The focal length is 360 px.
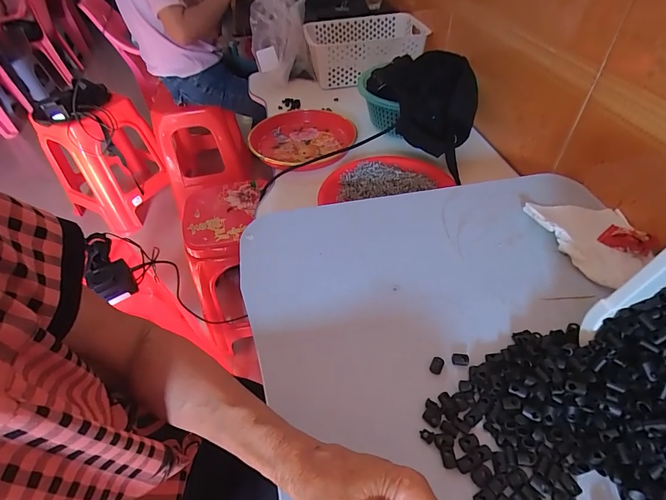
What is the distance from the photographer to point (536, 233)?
0.459 meters

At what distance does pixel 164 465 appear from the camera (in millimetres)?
309

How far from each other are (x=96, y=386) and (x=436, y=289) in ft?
1.129

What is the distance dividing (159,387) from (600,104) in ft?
2.048

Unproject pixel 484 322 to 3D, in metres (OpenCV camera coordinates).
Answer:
(0.160, 0.077, 0.377)

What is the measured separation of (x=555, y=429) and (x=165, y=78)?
1639 millimetres

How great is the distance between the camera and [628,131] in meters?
0.478

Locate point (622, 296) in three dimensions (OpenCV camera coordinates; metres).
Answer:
(0.244, 0.039, 0.300)

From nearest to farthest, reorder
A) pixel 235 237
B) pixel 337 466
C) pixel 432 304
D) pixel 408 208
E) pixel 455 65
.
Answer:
pixel 337 466 < pixel 432 304 < pixel 408 208 < pixel 455 65 < pixel 235 237

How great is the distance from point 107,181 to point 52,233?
61.18 inches

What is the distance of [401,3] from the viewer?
115.5cm

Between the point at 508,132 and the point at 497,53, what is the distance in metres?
0.154

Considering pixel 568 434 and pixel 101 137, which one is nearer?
pixel 568 434

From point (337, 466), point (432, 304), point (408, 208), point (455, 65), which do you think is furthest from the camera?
point (455, 65)

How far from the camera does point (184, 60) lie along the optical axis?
1356mm

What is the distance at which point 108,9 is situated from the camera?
1930 millimetres

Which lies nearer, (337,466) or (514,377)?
(337,466)

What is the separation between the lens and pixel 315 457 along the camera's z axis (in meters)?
0.234

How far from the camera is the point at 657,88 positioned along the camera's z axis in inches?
15.42

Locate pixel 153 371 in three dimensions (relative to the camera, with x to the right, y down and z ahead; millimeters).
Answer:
(-167, 113, 331)

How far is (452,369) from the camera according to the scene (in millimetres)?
342

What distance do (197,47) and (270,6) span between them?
1.241 ft

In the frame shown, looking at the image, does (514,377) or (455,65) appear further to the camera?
(455,65)
